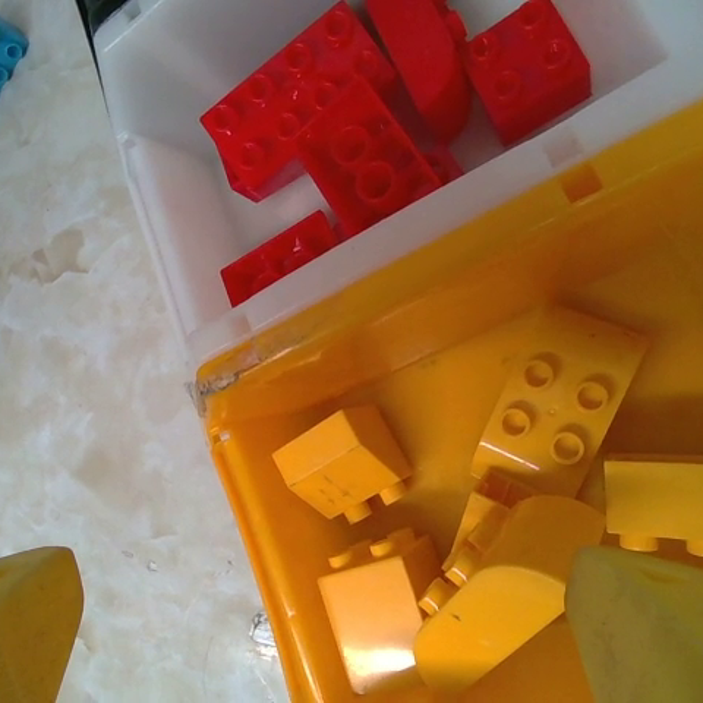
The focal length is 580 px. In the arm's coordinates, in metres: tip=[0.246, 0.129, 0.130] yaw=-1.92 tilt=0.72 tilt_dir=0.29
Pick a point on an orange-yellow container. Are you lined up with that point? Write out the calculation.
Orange-yellow container: pixel (438, 315)
Going straight down, the gripper lands at: (462, 502)
Error right in the image ≈ 0.001 m
Error up in the image ≈ 0.053 m
Image right, in the arm's axes = (cos(yaw), sin(yaw)) = (cos(-1.92), sin(-1.92)) = (-0.342, -0.940)
Image up, in the arm's axes = (-sin(yaw), cos(yaw)) = (0.940, -0.342)
Move = error right × image right + error up × image up = 0.001 × (-0.342, -0.940) + 0.053 × (0.940, -0.342) = (0.049, -0.019) m
New position = tip + move = (0.246, 0.129) + (0.049, -0.019) = (0.295, 0.110) m
Length of the move = √(0.049² + (-0.019)²) = 0.053 m
Lined up (within 0.02 m)? 0.053 ≥ 0.02, so no
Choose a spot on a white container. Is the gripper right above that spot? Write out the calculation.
White container: pixel (167, 191)
Going straight down, the gripper lands at: (462, 502)
Error right in the image ≈ -0.110 m
Error up in the image ≈ 0.115 m
Image right, in the arm's axes = (cos(yaw), sin(yaw)) = (cos(-1.92), sin(-1.92)) = (-0.342, -0.940)
Image up, in the arm's axes = (-sin(yaw), cos(yaw)) = (0.940, -0.342)
Move = error right × image right + error up × image up = -0.110 × (-0.342, -0.940) + 0.115 × (0.940, -0.342) = (0.146, 0.064) m
New position = tip + move = (0.246, 0.129) + (0.146, 0.064) = (0.392, 0.193) m
Length of the move = √(0.146² + 0.064²) = 0.159 m
Lined up (within 0.02 m)? 0.159 ≥ 0.02, so no
